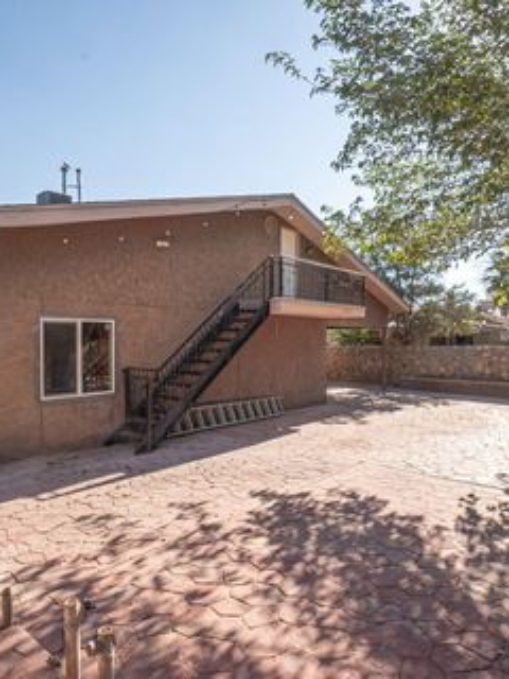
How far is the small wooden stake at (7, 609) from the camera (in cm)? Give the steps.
Edges: (6, 586), (7, 627)
Actual span ≈ 29.8 cm
Apparent span = sqrt((7 - 6)^2 + (627 - 586)^2) = 41 px
Focal length ≈ 460 px
Depth = focal length * actual span / apparent span = 460 * 29.8 / 41 = 334.3 cm
